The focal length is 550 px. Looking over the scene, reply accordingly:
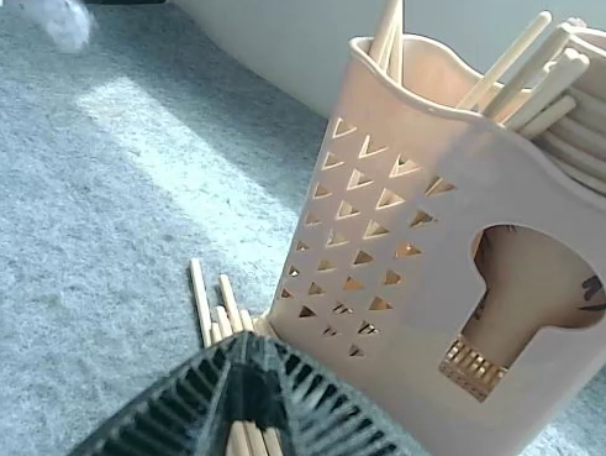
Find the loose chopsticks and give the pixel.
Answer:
(201, 299)

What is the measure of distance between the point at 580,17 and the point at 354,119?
0.972ft

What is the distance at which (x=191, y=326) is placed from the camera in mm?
292

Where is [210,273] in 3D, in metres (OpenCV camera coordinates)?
(-0.055, 0.027, 0.331)

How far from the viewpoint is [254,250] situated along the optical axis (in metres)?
0.36

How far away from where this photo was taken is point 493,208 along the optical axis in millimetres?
200

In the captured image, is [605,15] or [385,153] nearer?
[385,153]

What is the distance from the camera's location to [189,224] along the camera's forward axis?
0.36 metres

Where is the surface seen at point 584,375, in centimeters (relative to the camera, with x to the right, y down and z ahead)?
(10.3, 5.4, 20.5)

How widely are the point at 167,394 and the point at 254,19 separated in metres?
0.61

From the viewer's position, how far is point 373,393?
263 millimetres

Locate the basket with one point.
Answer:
[414, 255]

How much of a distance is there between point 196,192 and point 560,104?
0.896 feet

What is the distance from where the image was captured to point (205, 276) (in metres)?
0.33

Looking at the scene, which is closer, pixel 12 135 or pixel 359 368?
pixel 359 368

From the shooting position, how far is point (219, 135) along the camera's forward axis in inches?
19.14

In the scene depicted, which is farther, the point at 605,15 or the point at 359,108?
the point at 605,15

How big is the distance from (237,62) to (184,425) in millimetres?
610

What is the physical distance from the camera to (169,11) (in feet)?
2.42
